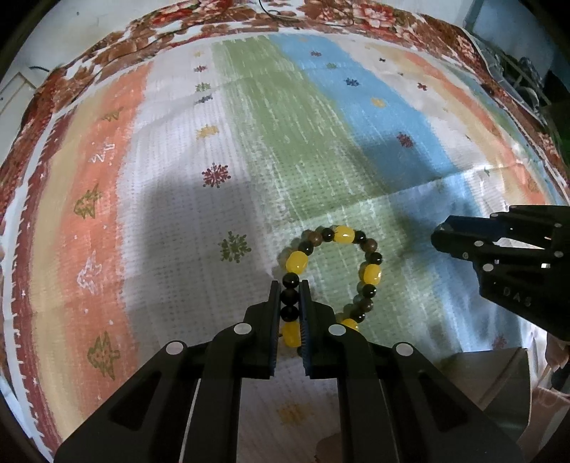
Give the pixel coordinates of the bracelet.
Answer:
(330, 275)

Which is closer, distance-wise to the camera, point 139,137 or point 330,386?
point 330,386

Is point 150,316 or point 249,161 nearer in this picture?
point 150,316

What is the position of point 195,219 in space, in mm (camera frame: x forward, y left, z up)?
(147, 67, 11)

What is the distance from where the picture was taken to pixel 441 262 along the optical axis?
0.490 ft

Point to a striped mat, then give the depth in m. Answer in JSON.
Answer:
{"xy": [248, 118], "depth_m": 0.190}

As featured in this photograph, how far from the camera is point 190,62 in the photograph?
0.245 meters

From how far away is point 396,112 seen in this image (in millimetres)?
213

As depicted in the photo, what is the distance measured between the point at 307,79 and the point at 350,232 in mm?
213

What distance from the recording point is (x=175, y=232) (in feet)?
0.467

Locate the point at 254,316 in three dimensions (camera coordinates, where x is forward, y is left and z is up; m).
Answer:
(0.092, 0.015, -0.036)

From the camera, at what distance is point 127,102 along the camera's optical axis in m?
0.203

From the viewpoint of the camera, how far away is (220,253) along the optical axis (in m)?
0.140

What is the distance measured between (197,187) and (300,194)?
8.0 centimetres

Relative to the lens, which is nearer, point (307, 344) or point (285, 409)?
point (307, 344)

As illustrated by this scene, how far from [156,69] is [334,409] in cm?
48.5

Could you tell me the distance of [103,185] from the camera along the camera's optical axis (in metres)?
0.151

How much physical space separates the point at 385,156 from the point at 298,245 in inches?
4.86

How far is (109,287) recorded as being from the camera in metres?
0.121
